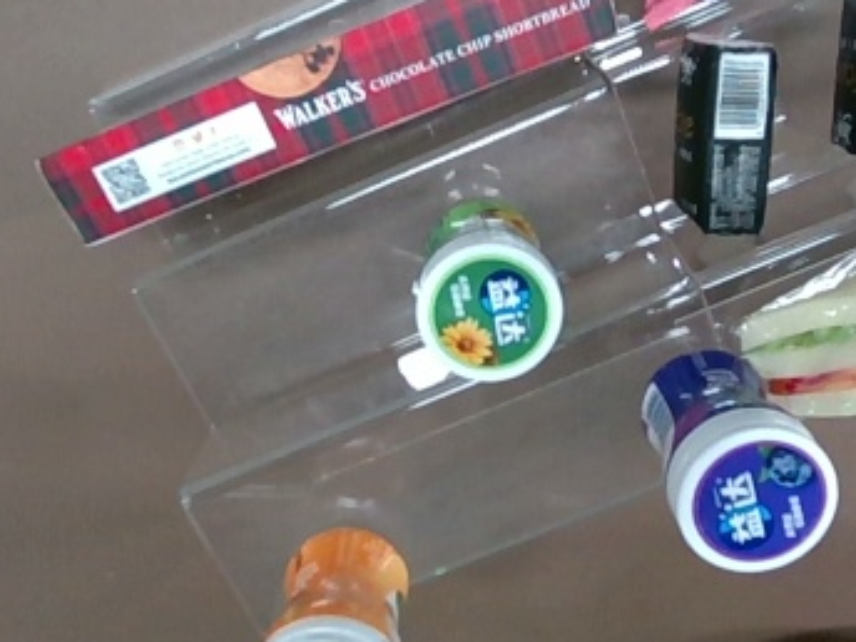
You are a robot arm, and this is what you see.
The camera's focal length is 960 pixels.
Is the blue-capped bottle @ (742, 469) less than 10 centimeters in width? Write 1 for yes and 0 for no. 1
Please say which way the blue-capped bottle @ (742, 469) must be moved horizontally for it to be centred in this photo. Left
